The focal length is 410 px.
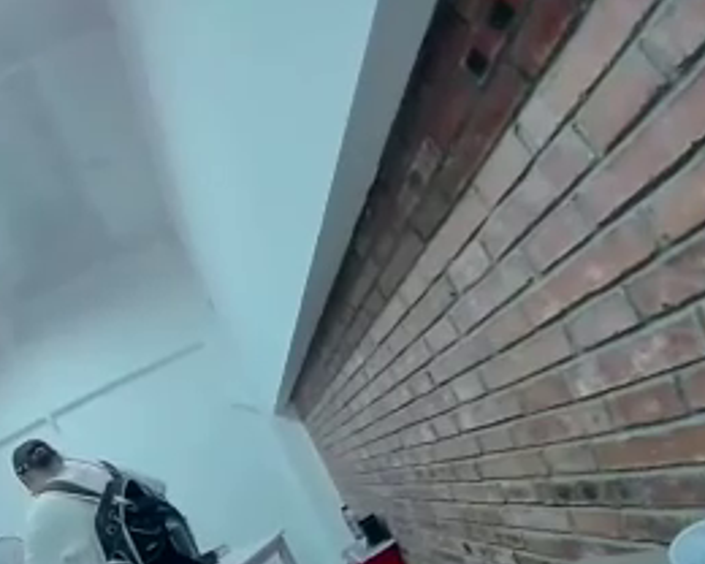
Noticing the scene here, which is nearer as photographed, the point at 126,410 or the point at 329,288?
the point at 329,288

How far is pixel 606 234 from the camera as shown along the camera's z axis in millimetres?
469

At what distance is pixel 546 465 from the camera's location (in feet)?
2.12

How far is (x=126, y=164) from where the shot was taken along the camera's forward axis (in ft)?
7.56

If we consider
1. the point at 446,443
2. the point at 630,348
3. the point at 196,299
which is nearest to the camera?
the point at 630,348

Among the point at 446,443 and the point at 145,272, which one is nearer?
the point at 446,443

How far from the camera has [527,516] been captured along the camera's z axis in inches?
28.27

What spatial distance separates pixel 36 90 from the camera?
1.62 meters

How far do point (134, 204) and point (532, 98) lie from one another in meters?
2.70

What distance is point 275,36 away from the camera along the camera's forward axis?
25.51 inches

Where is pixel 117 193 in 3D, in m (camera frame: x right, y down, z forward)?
(-1.462, -0.646, 2.439)

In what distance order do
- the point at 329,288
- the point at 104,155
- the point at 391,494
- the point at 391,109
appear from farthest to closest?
the point at 104,155
the point at 391,494
the point at 329,288
the point at 391,109

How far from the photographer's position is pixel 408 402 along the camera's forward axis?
1.06 metres

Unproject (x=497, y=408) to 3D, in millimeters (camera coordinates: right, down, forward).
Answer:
(273, 217, 734)

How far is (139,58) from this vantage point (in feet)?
4.95

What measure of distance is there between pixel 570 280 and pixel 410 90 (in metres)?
0.36

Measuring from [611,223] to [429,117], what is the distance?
312mm

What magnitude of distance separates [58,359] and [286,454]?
174.3 centimetres

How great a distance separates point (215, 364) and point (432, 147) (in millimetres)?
2244

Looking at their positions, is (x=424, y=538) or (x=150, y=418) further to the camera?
(x=150, y=418)

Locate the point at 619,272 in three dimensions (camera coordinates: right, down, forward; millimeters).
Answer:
(307, -25, 465)

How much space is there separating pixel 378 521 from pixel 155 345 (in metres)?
1.85

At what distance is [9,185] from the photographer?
6.150 ft
